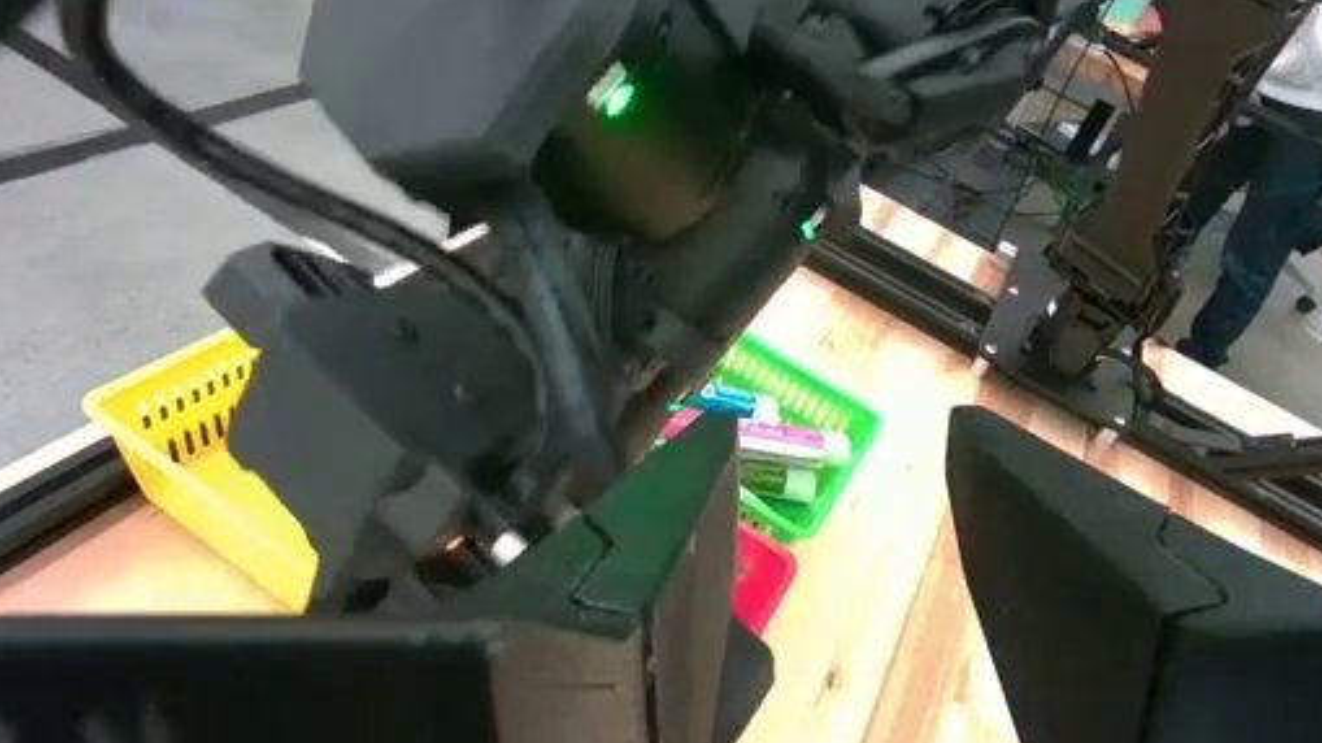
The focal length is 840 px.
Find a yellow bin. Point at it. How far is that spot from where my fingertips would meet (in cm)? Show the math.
Where the fingertips would meet: at (852, 451), depth ≈ 11.0 cm
Yellow bin: at (159, 409), depth ≈ 34.7 cm
Forward = object depth - fingertip depth = 34.7 - 11.0 = 23.7 cm
Right of the fingertips ≈ -26.6 cm
Down from the fingertips ≈ 2.5 cm
Total distance = √(forward² + right² + down²) = √(23.7² + (-26.6)² + 2.5²) = 35.7 cm
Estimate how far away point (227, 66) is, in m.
2.153
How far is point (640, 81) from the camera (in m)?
0.153
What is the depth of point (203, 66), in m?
2.118
